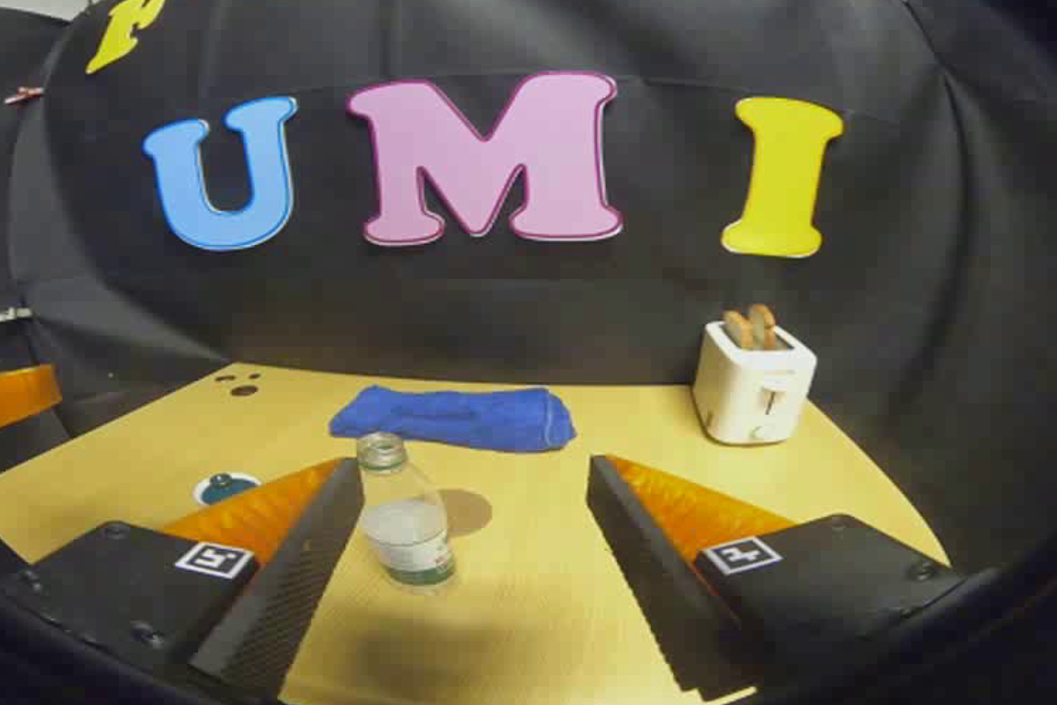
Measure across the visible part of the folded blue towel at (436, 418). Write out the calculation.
True size: about 34.8 cm
Edge pixels: (334, 417), (572, 421)
Size in the image = sqrt((572 - 334)^2 + (421 - 417)^2) = 238 px
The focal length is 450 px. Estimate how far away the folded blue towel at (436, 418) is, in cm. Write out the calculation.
Distance = focal length * true size / size in the image = 450 * 34.8 / 238 = 65.8 cm
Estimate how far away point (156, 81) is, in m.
0.577
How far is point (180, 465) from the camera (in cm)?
48.5
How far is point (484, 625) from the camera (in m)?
0.274
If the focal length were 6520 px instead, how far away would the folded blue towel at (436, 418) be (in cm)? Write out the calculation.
Distance = focal length * true size / size in the image = 6520 * 34.8 / 238 = 953.3 cm
